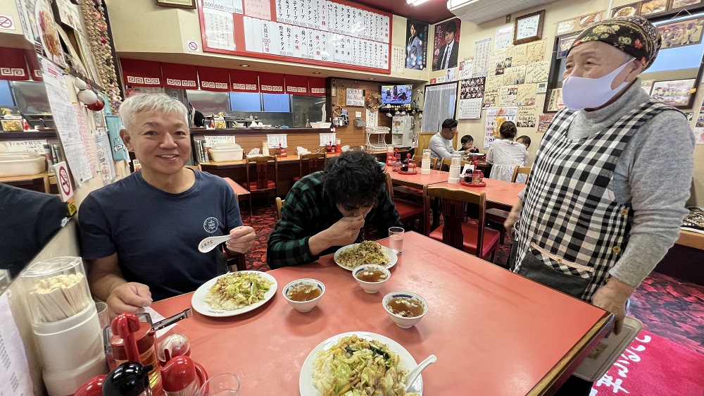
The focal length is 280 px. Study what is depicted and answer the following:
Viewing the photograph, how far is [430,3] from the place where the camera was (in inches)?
225

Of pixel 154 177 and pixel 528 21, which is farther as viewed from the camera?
pixel 528 21

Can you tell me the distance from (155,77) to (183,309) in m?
5.21

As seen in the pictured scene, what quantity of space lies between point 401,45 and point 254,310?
6.87m

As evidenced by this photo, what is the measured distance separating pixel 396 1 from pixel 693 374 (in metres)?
6.58

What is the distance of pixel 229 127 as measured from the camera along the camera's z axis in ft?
17.7

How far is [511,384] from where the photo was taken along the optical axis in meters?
0.76

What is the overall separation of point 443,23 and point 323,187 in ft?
22.7

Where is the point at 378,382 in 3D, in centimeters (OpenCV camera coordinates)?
(7, 46, 69)

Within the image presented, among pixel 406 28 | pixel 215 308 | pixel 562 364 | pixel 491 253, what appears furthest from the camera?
pixel 406 28

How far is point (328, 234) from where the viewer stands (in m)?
1.31

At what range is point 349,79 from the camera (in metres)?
6.59

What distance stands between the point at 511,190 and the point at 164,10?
519cm

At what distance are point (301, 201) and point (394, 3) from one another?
6006mm

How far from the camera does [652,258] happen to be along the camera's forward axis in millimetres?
1097

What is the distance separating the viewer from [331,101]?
6445mm

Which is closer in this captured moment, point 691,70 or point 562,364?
point 562,364

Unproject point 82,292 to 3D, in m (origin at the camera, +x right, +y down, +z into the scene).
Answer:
(-0.67, 0.23, 0.69)

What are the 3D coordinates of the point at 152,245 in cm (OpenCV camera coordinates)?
(-90, 21, 126)

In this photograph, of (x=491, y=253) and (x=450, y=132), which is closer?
(x=491, y=253)

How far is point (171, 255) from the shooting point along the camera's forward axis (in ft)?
4.26

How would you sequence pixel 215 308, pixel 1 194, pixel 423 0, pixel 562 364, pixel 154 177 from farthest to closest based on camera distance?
pixel 423 0, pixel 154 177, pixel 215 308, pixel 562 364, pixel 1 194

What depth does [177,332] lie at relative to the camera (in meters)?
0.94
